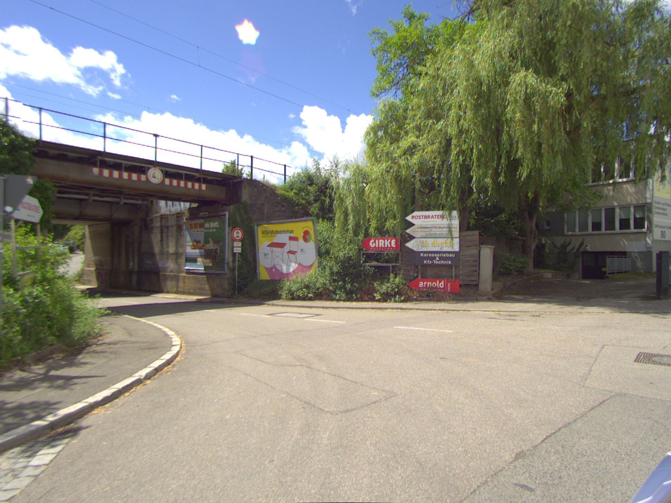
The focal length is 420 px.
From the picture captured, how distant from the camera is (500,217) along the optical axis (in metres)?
21.6

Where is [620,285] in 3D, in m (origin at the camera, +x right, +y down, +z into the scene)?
(11.50, 1.33, 16.50)

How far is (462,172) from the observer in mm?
14641

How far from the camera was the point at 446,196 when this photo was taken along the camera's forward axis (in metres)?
14.5

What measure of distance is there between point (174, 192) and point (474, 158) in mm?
13110

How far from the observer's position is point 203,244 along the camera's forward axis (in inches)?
834

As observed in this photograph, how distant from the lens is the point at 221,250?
66.2 ft

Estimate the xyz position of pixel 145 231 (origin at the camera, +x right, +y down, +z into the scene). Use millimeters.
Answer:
(-11420, -1170, 25396)

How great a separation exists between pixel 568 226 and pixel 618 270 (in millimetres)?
6785

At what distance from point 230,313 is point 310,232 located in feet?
18.7

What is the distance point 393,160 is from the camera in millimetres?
15701

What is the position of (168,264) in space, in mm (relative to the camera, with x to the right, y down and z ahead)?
(-9345, 679, 23618)

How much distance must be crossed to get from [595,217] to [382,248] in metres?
20.3

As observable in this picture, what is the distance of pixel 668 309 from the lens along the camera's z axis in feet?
35.9

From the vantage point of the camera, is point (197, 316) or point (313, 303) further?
point (313, 303)

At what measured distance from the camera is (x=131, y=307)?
1583 centimetres

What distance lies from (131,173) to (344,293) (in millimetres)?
9456

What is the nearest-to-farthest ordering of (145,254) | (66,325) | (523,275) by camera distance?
(66,325) → (523,275) → (145,254)

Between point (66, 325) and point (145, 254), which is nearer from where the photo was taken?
point (66, 325)

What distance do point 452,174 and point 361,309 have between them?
5.57 metres

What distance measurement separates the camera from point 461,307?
41.5 ft

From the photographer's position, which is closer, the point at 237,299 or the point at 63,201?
the point at 237,299

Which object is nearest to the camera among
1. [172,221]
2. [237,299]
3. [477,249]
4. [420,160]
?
[477,249]
